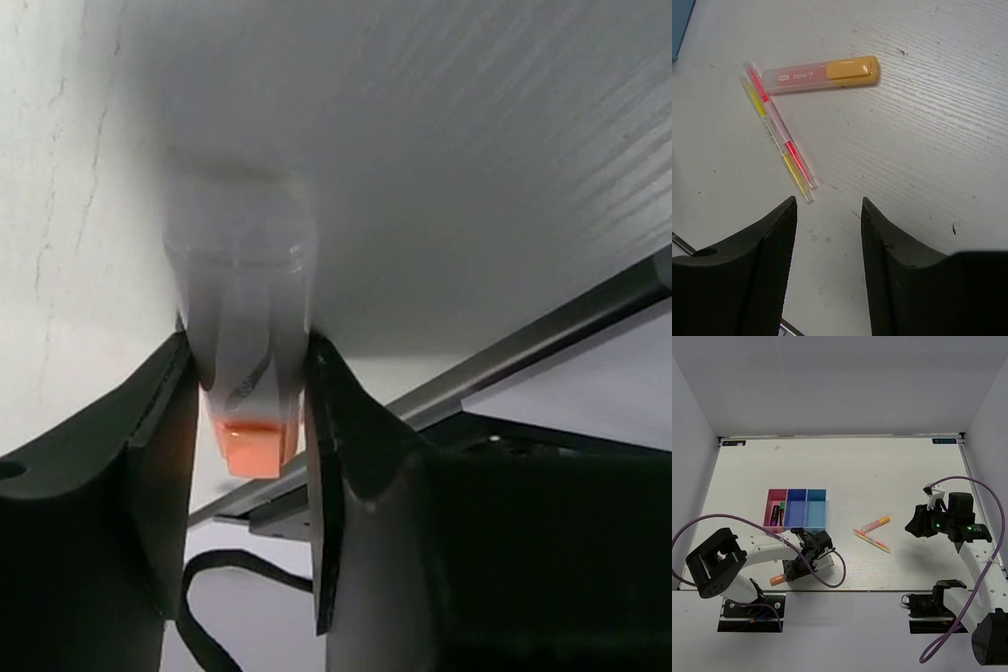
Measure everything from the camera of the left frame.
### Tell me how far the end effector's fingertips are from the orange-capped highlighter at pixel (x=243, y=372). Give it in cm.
Around 1.7 cm

